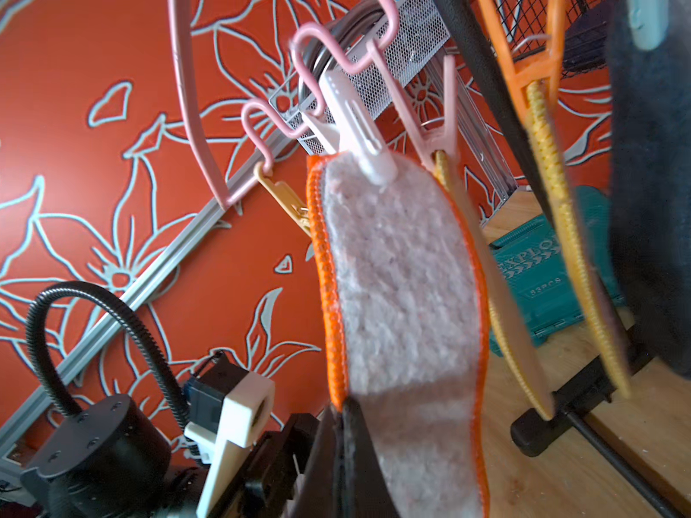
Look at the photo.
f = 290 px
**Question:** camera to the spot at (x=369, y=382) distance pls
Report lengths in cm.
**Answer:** 9.2 cm

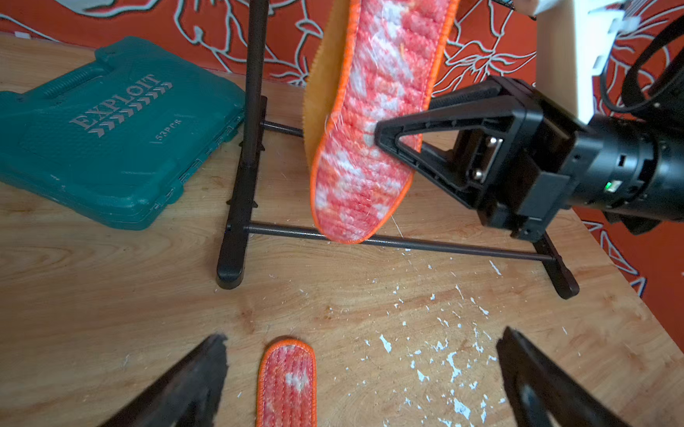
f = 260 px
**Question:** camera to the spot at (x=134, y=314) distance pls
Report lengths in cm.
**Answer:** 27.0 cm

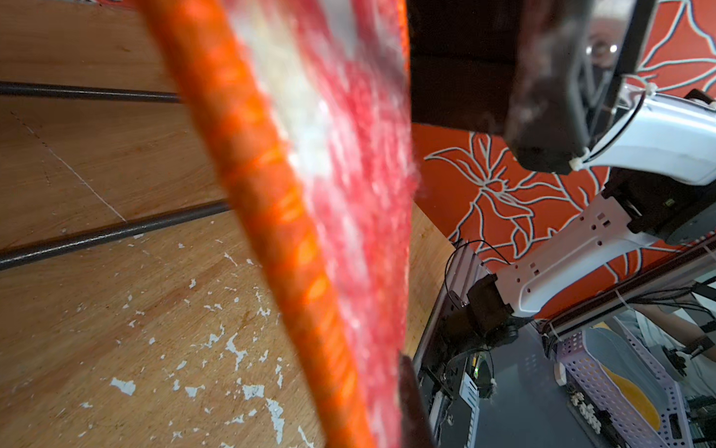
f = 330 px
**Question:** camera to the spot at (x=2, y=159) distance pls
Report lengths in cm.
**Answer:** 32.0 cm

